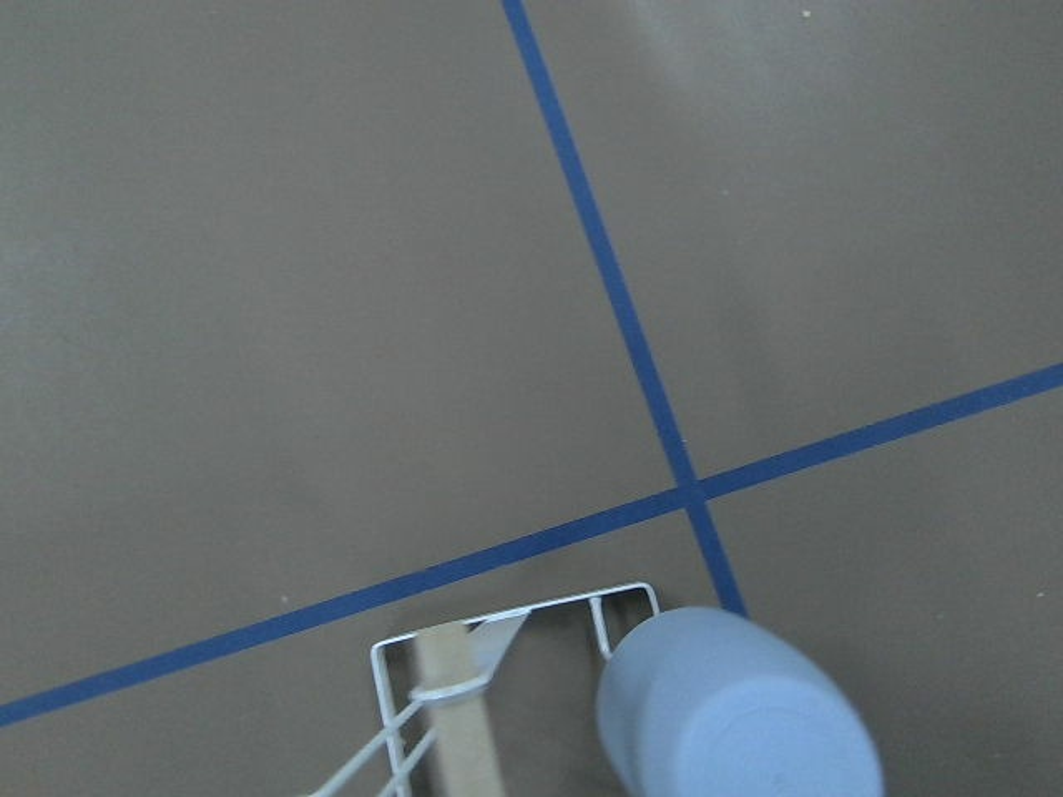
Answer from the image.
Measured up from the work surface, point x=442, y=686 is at 17.7 centimeters.
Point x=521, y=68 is 0.0 centimeters above the work surface.
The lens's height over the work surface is 37.6 centimeters.
